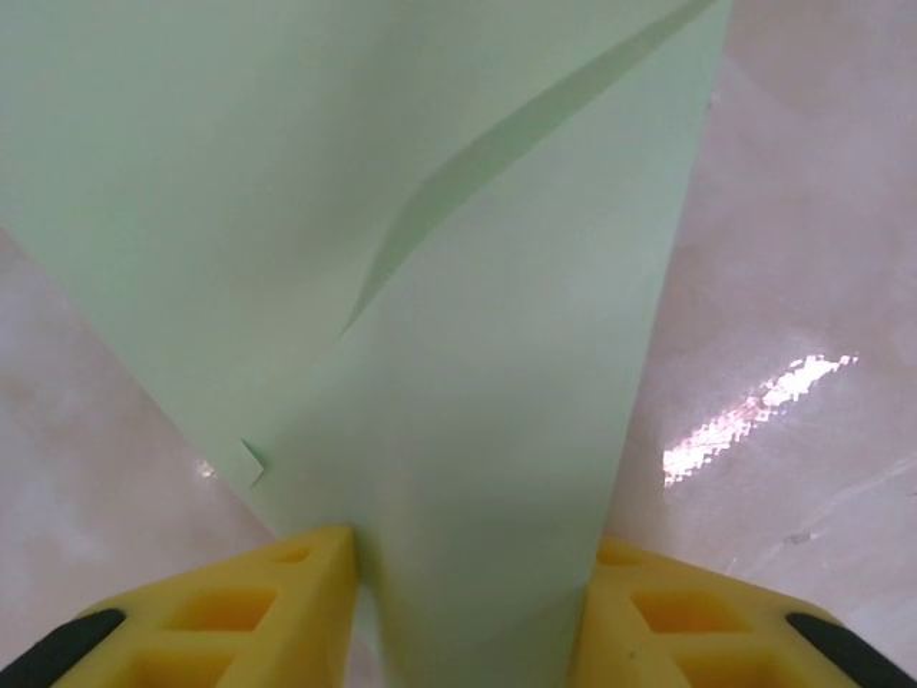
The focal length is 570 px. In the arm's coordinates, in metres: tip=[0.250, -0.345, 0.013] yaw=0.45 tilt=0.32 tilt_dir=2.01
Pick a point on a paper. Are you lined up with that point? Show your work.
Paper: at (450, 179)
Going straight down, the gripper lands at: (454, 554)
Gap right in the image ≈ 0.000 m
Gap up in the image ≈ 0.060 m
Image right, in the arm's axes = (cos(yaw), sin(yaw)) = (cos(0.45), sin(0.45)) = (0.900, 0.435)
Image up, in the arm's axes = (-sin(yaw), cos(yaw)) = (-0.435, 0.900)
Move = gap right × image right + gap up × image up = 0.000 × (0.900, 0.435) + 0.060 × (-0.435, 0.900) = (-0.026, 0.054) m
Target = tip + move = (0.250, -0.345) + (-0.026, 0.054) = (0.224, -0.291) m
Distance to move = √((-0.026)² + 0.054²) = 0.060 m
Lined up (within 0.02 m)? 0.060 ≥ 0.02, so no
